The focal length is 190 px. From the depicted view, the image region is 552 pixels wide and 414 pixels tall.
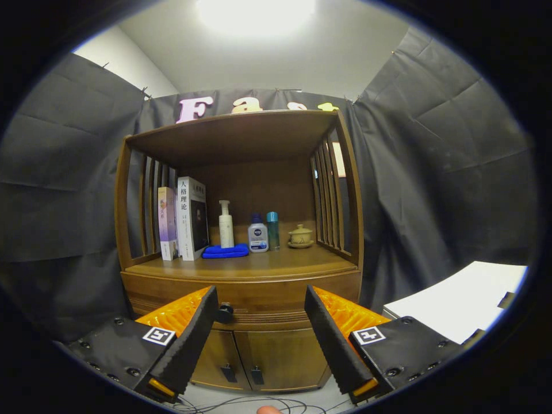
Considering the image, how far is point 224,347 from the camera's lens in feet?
0.977

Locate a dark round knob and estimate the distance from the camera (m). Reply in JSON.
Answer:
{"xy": [225, 312], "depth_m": 0.289}

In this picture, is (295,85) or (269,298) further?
(295,85)

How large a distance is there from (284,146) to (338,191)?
25.2 centimetres

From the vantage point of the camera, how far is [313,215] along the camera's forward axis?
2.343 ft

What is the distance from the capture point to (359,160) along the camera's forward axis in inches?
52.93

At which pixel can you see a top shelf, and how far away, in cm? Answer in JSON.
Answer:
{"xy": [238, 129], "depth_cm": 44.4}

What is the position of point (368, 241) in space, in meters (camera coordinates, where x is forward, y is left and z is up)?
(1.150, -0.633, -0.258)

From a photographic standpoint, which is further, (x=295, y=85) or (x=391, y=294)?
(x=295, y=85)

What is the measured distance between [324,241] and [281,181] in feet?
0.996

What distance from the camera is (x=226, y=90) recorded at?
1.495m

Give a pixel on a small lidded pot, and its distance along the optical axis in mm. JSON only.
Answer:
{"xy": [301, 237], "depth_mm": 608}

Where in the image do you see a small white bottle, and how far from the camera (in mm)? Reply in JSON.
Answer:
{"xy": [259, 234], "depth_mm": 591}

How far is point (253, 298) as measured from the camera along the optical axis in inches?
12.70

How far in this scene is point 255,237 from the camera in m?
0.589

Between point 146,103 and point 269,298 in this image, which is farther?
point 146,103

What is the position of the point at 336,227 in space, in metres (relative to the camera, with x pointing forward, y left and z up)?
(0.499, -0.166, -0.063)

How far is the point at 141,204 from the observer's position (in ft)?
1.445

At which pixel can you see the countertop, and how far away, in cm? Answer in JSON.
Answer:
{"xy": [261, 265], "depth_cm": 42.2}

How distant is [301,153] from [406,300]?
2.102ft

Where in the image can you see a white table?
(462, 305)

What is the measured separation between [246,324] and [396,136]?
1.440 m

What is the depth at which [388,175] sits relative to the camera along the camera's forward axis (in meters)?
1.088
